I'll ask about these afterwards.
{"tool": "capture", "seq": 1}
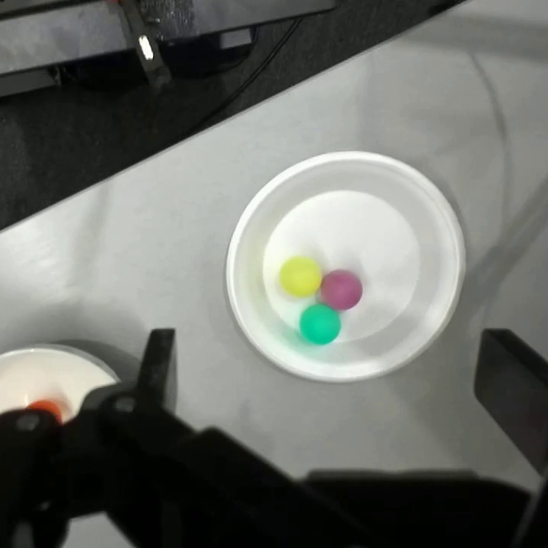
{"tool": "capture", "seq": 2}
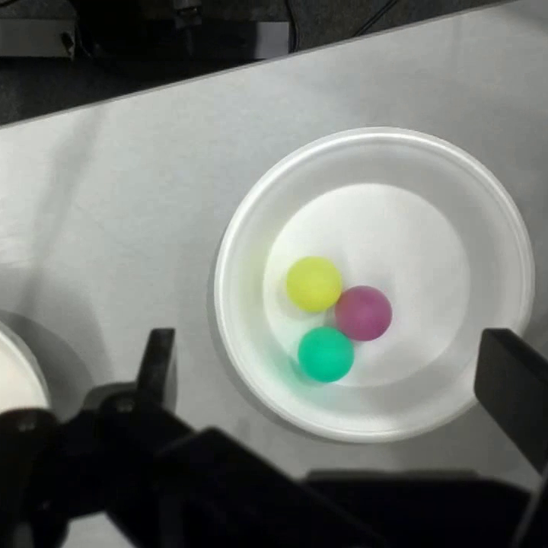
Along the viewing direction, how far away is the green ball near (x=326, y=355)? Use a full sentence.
The picture puts the green ball near (x=326, y=355) at a depth of 0.384 m.
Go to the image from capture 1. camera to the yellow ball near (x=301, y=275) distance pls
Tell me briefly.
The depth of the yellow ball near (x=301, y=275) is 0.515 m.
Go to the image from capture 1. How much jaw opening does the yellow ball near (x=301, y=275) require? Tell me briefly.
For the yellow ball near (x=301, y=275), the width is 0.038 m.
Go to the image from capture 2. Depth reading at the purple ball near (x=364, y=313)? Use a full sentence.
The purple ball near (x=364, y=313) has a depth from the camera of 0.384 m.
